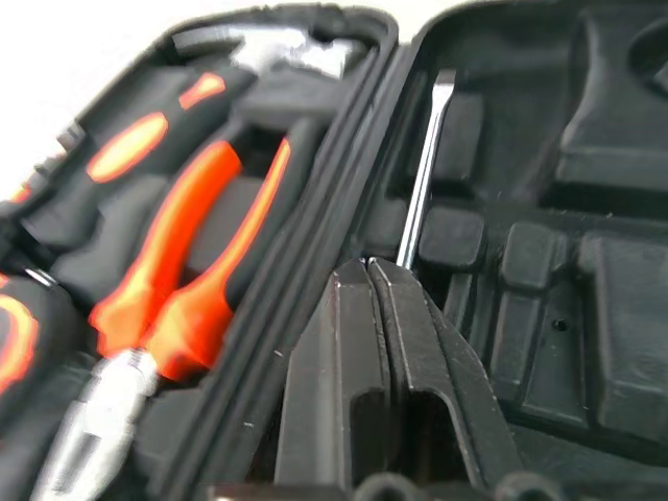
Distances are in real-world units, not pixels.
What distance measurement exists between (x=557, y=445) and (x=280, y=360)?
67 mm

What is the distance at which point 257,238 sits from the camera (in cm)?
12.4

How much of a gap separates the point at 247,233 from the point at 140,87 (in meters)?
0.134

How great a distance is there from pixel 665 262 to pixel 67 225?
7.46 inches

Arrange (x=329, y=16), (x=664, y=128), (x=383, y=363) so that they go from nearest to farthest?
(x=383, y=363)
(x=664, y=128)
(x=329, y=16)

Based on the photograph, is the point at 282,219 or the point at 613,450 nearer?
the point at 613,450

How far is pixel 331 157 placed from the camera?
0.139 metres

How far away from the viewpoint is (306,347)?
0.069 meters

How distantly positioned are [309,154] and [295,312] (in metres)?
0.060

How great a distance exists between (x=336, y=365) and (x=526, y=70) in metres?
0.153

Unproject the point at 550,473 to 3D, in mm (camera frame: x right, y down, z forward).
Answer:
(49, 49, 92)

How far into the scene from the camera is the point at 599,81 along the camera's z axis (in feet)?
0.445

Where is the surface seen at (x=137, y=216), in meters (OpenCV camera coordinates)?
(-0.071, -0.014, 0.147)

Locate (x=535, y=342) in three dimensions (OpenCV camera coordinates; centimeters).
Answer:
(4.9, 2.1, 9.8)

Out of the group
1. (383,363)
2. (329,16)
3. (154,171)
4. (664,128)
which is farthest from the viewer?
(329,16)

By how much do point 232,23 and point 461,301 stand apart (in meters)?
0.196

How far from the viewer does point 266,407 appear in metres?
0.094

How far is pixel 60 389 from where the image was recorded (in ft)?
0.386

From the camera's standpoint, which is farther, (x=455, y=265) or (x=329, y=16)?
(x=329, y=16)

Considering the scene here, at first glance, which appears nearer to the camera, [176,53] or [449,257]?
[449,257]

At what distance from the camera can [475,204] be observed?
134 millimetres

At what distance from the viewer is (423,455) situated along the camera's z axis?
0.060 meters

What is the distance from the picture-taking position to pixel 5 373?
4.62 inches
